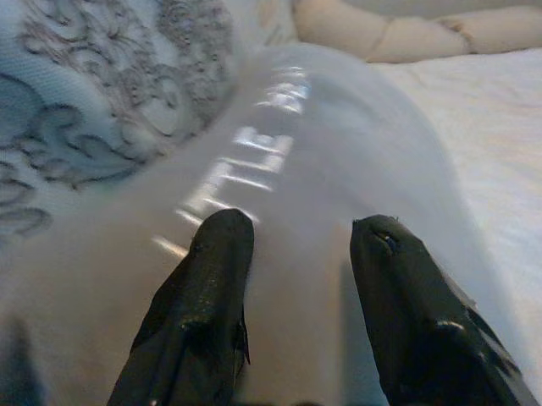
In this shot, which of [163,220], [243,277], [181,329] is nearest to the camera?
[181,329]

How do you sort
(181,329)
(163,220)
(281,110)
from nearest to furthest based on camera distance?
(181,329)
(163,220)
(281,110)

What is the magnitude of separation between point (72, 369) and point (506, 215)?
1.538 feet

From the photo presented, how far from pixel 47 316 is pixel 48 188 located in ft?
0.29

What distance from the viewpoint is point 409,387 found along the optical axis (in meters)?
0.07

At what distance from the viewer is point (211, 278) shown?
0.07 meters

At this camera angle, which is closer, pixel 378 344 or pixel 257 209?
pixel 378 344

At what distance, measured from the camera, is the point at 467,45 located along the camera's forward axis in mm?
903

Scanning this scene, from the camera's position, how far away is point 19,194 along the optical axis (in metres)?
0.15

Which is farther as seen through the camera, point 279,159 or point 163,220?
point 279,159

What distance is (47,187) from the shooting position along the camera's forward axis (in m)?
0.16

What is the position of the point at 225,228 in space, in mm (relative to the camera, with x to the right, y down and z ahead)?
(-11, 6, 84)

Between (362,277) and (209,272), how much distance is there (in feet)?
0.14

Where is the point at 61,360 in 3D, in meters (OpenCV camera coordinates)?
(-0.055, 0.041, 0.089)

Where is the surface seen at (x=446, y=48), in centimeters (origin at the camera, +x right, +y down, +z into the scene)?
(46.4, -41.2, 90.1)

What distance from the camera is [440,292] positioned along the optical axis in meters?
0.07

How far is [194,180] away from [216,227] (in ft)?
0.22

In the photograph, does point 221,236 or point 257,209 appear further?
point 257,209

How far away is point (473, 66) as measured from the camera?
33.88 inches

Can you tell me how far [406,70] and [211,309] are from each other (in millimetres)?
962

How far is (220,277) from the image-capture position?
70mm

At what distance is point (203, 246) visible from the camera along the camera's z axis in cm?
7.7
